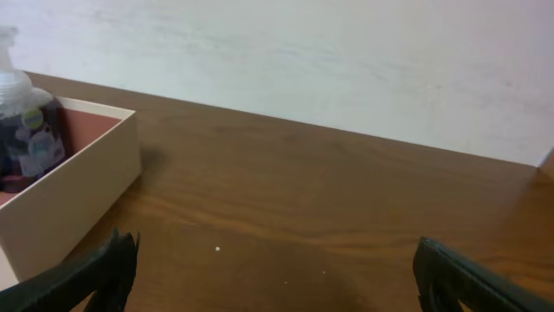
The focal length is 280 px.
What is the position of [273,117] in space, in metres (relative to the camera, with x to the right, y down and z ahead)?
(-0.003, -0.081, 0.615)

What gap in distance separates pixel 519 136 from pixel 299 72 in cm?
48.1

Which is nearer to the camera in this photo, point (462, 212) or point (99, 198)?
point (99, 198)

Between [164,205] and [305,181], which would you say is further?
[305,181]

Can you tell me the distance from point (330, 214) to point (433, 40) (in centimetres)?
38.8

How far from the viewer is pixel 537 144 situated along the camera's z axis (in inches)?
23.04

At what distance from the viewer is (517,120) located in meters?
0.565

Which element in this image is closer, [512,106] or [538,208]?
[538,208]

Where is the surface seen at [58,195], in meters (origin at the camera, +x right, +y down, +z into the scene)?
(-0.179, 0.034, 0.231)

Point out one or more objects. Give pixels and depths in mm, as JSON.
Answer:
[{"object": "box wall", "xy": [65, 208], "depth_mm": 242}]

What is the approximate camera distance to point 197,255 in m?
0.284

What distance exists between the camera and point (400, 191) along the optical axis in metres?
0.440

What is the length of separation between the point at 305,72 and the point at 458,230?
0.376 m

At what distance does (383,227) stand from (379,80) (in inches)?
12.45

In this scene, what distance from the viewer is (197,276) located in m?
0.264

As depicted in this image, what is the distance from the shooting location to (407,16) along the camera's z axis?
495mm

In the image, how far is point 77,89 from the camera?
0.581m

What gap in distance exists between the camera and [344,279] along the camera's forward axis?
11.26 inches
